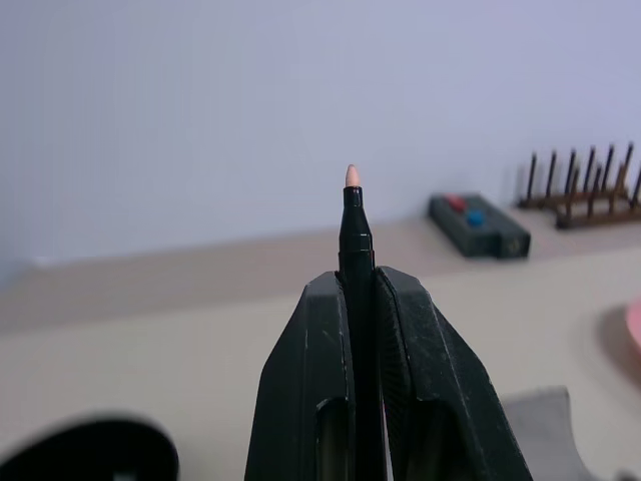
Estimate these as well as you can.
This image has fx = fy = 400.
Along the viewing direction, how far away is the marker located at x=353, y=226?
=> 0.098m
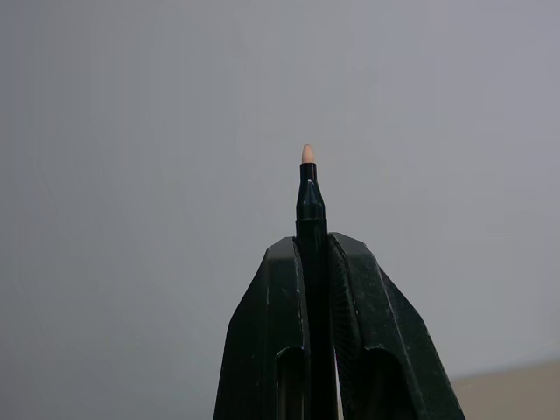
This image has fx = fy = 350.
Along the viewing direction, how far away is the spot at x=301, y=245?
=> 0.096m
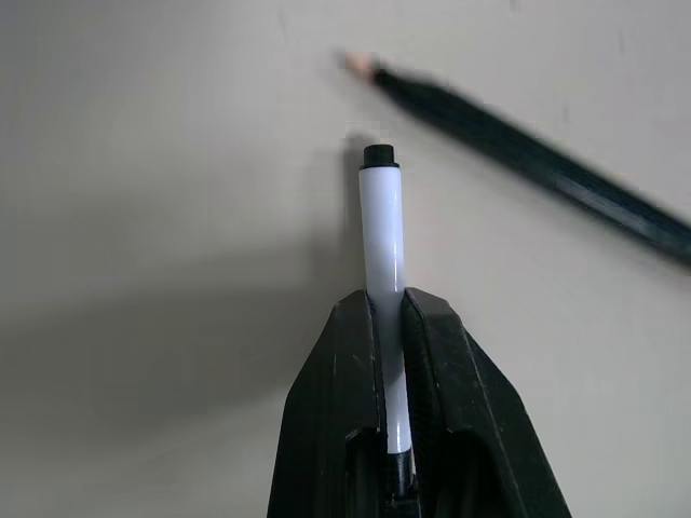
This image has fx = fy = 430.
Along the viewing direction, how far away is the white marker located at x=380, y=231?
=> 0.094m
